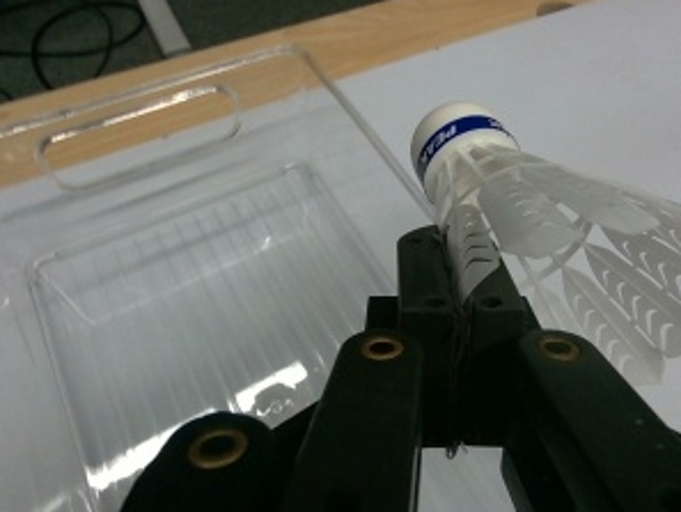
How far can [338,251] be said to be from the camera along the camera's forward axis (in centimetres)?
26.3

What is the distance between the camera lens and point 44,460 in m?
0.21

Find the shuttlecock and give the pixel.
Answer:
(549, 219)

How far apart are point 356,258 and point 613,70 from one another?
253 mm

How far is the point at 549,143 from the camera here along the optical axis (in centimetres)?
30.5

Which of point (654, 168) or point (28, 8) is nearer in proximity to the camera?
point (654, 168)

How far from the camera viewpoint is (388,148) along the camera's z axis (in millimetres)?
301

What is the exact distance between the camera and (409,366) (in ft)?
0.23

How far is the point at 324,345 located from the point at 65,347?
0.379 ft

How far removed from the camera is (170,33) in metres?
1.37

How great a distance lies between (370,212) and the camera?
0.906 ft

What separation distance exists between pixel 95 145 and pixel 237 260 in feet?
0.40

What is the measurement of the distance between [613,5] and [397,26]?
0.18 meters

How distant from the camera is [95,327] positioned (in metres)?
0.24

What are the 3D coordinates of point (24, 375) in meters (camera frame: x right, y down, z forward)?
(-0.136, 0.052, 0.230)

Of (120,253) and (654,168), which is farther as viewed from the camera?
(654,168)

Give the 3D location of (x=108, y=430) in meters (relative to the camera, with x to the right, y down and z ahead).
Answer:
(-0.095, 0.072, 0.217)

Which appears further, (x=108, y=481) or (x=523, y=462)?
(x=108, y=481)

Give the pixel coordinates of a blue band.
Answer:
(457, 129)
